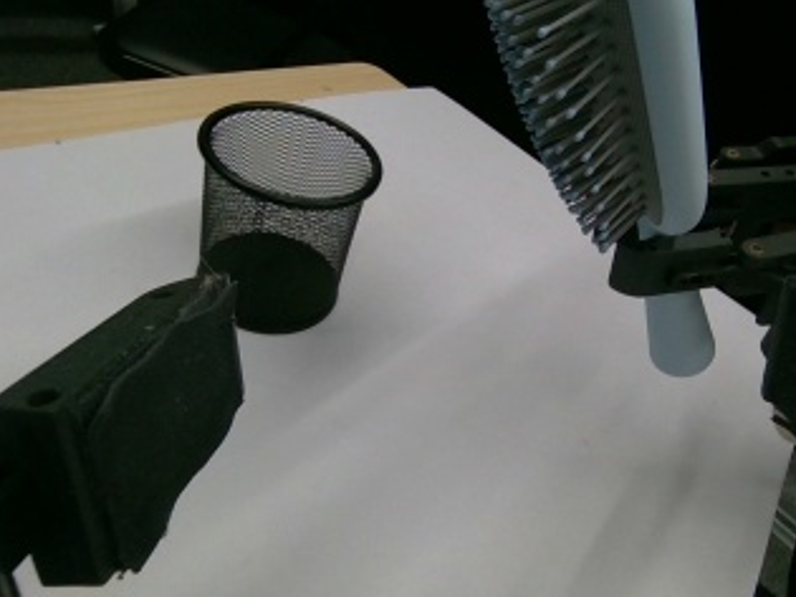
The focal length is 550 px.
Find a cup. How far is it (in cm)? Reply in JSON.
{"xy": [291, 163], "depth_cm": 32.1}
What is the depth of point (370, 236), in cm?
40.7
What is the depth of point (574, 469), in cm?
32.5
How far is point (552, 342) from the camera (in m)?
0.397
